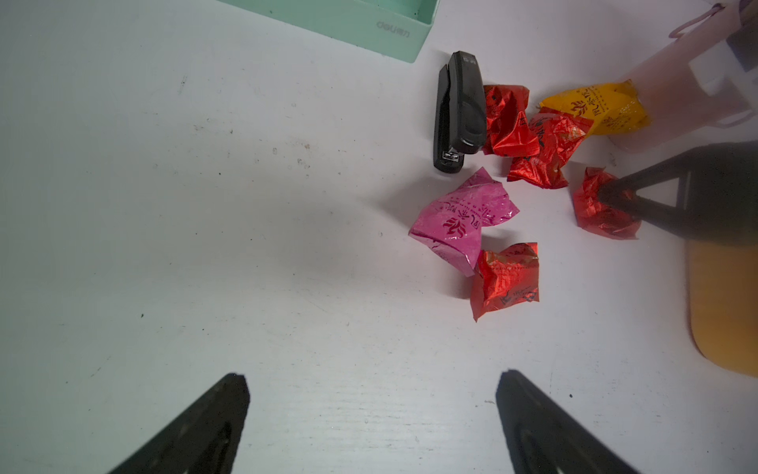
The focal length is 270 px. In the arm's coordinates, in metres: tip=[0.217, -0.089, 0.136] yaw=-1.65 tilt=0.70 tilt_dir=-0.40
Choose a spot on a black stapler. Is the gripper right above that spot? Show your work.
Black stapler: at (462, 106)
Spot straight below the gripper: (336, 329)
Error right in the picture ≈ 0.100 m
Error up in the picture ≈ 0.176 m
Picture right, in the arm's axes = (cos(yaw), sin(yaw)) = (cos(-1.65), sin(-1.65)) = (-0.079, -0.997)
Picture up, in the arm's axes = (-sin(yaw), cos(yaw)) = (0.997, -0.079)
Move = error right · picture right + error up · picture up = 0.100 · (-0.079, -0.997) + 0.176 · (0.997, -0.079) = (0.168, -0.114) m
Target = tip + move = (0.217, -0.089) + (0.168, -0.114) = (0.385, -0.203) m
Length of the move = √(0.168² + (-0.114)²) = 0.203 m
Lined up (within 0.02 m)? 0.203 ≥ 0.02, so no
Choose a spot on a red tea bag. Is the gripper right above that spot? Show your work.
Red tea bag: at (511, 140)
Spot straight below the gripper: (336, 329)
Error right in the picture ≈ 0.154 m
Error up in the picture ≈ 0.156 m
Picture right, in the arm's axes = (cos(yaw), sin(yaw)) = (cos(-1.65), sin(-1.65)) = (-0.079, -0.997)
Picture up, in the arm's axes = (-sin(yaw), cos(yaw)) = (0.997, -0.079)
Move = error right · picture right + error up · picture up = 0.154 · (-0.079, -0.997) + 0.156 · (0.997, -0.079) = (0.143, -0.166) m
Target = tip + move = (0.217, -0.089) + (0.143, -0.166) = (0.360, -0.255) m
Length of the move = √(0.143² + (-0.166)²) = 0.219 m
Lined up (within 0.02 m)? 0.219 ≥ 0.02, so no
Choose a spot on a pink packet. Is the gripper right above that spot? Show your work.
Pink packet: at (477, 206)
Spot straight below the gripper: (336, 329)
Error right in the picture ≈ 0.094 m
Error up in the picture ≈ 0.087 m
Picture right, in the arm's axes = (cos(yaw), sin(yaw)) = (cos(-1.65), sin(-1.65)) = (-0.079, -0.997)
Picture up, in the arm's axes = (-sin(yaw), cos(yaw)) = (0.997, -0.079)
Move = error right · picture right + error up · picture up = 0.094 · (-0.079, -0.997) + 0.087 · (0.997, -0.079) = (0.079, -0.101) m
Target = tip + move = (0.217, -0.089) + (0.079, -0.101) = (0.296, -0.190) m
Length of the move = √(0.079² + (-0.101)²) = 0.128 m
Lined up (within 0.02 m)? 0.128 ≥ 0.02, so no
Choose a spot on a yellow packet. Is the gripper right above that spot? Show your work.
Yellow packet: at (609, 104)
Spot straight below the gripper: (336, 329)
Error right in the picture ≈ 0.266 m
Error up in the picture ≈ 0.202 m
Picture right, in the arm's axes = (cos(yaw), sin(yaw)) = (cos(-1.65), sin(-1.65)) = (-0.079, -0.997)
Picture up, in the arm's axes = (-sin(yaw), cos(yaw)) = (0.997, -0.079)
Move = error right · picture right + error up · picture up = 0.266 · (-0.079, -0.997) + 0.202 · (0.997, -0.079) = (0.180, -0.281) m
Target = tip + move = (0.217, -0.089) + (0.180, -0.281) = (0.397, -0.370) m
Length of the move = √(0.180² + (-0.281)²) = 0.334 m
Lined up (within 0.02 m)? 0.334 ≥ 0.02, so no
